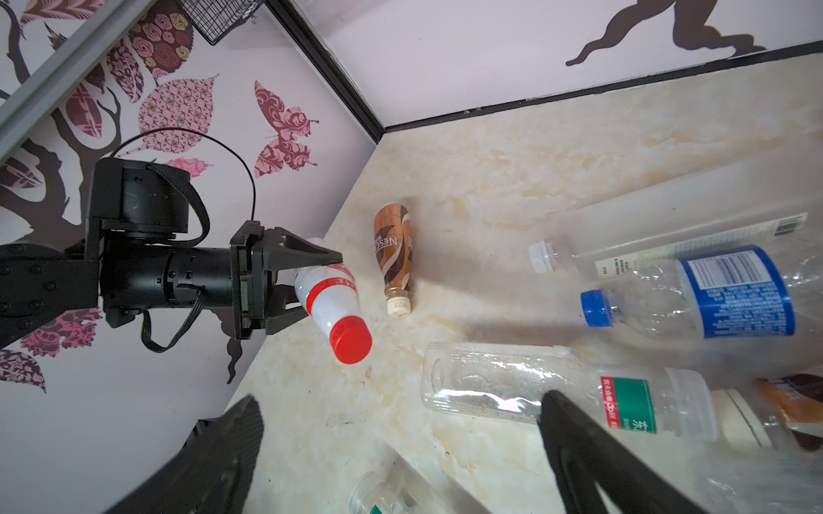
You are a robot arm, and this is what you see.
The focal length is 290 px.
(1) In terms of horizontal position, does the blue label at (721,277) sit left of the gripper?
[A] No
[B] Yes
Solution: [A]
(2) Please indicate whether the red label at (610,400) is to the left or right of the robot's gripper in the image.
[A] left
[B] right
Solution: [B]
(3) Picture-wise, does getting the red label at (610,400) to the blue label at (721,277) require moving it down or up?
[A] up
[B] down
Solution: [A]
